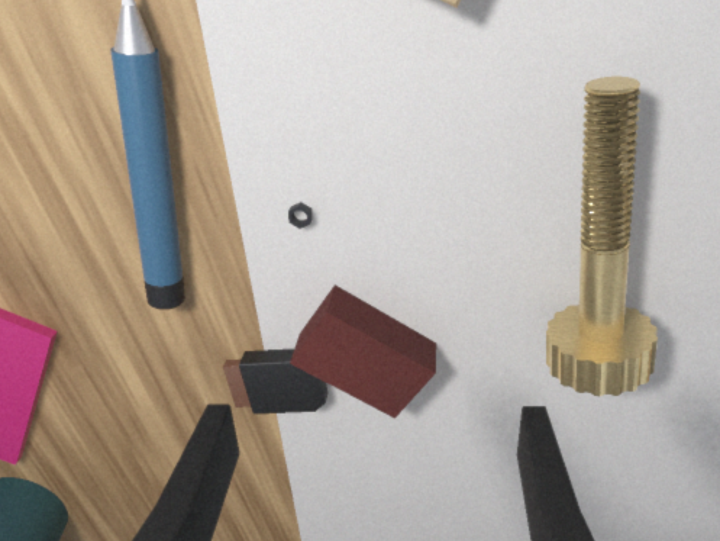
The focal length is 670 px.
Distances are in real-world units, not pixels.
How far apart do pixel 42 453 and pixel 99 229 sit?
6.45 inches

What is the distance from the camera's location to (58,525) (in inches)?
16.34

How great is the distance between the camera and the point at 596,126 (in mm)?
239

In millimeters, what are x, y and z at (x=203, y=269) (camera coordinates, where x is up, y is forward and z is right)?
(0, 325, -74)

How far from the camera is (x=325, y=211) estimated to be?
11.83 inches

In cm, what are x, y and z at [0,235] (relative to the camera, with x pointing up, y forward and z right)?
(1.6, 32.8, -16.8)

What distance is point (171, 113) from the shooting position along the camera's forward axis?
28.8 cm

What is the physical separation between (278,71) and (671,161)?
6.50 inches

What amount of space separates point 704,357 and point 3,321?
1.147 feet

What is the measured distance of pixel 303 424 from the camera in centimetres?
36.7

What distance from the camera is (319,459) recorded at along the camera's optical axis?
380 millimetres

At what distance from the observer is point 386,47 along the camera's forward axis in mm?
262

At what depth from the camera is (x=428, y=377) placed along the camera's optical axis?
31.1 centimetres
